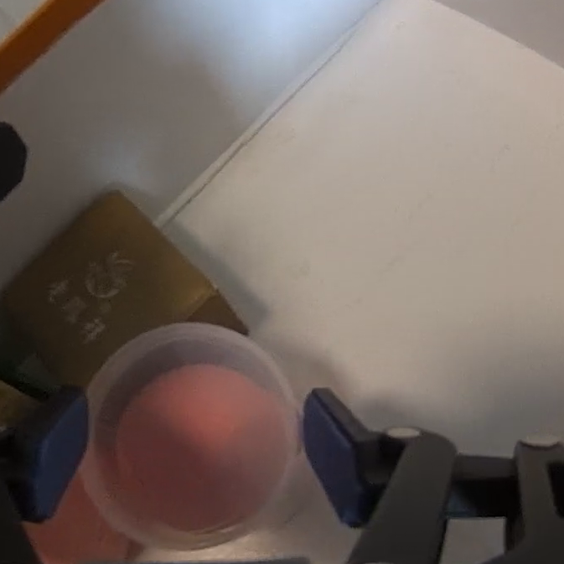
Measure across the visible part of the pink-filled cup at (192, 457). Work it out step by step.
Actual size ≈ 5.0 cm
Edges: (192, 323), (192, 549)
Size in pixels = 549 - 323 = 226 px
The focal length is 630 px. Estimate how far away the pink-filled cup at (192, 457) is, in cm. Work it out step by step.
Distance from the camera = focal length * actual size / size in pixels = 630 * 5.0 / 226 = 13.9 cm
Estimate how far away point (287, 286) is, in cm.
22.5
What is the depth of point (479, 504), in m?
0.078
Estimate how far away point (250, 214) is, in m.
0.242
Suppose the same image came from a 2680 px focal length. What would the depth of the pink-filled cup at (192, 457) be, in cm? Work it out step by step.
Distance from the camera = focal length * actual size / size in pixels = 2680 * 5.0 / 226 = 59.3 cm
